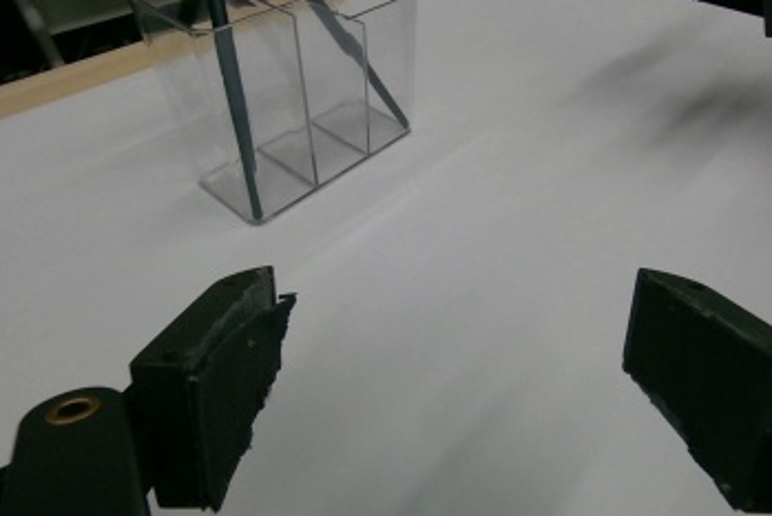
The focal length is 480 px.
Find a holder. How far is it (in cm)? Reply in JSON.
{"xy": [286, 74], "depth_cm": 21.5}
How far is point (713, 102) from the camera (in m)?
0.359
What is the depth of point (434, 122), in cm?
32.8
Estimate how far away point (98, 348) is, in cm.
20.4
